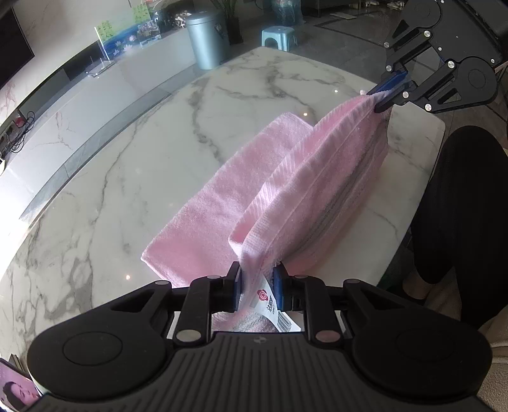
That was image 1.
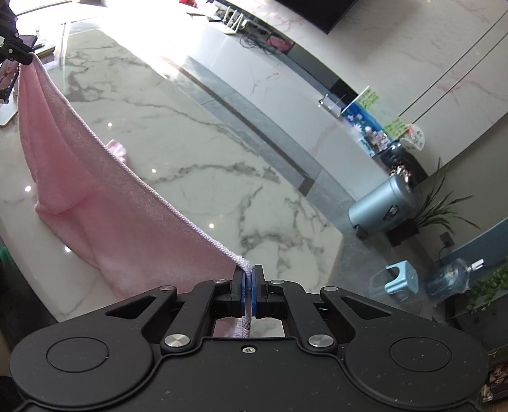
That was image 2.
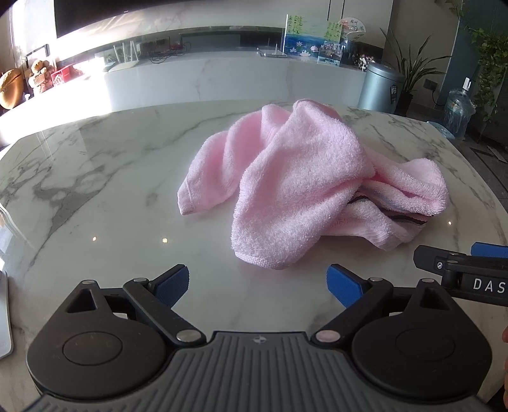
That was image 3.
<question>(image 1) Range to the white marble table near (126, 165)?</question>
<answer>410 mm</answer>
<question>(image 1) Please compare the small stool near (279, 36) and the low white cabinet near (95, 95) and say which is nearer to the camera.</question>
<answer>the low white cabinet</answer>
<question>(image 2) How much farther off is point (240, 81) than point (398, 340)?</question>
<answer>1462 mm</answer>
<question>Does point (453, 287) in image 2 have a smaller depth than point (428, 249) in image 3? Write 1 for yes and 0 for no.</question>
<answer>0</answer>
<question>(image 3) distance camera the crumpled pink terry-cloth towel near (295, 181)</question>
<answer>201 mm</answer>
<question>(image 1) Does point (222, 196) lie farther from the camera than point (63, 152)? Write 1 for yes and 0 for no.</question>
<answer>0</answer>
